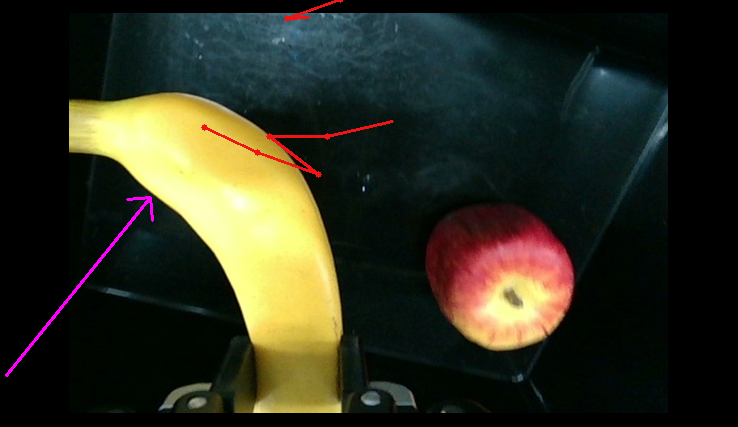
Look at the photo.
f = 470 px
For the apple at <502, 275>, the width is 6.9 cm.
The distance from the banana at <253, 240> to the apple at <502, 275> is 13.4 cm.
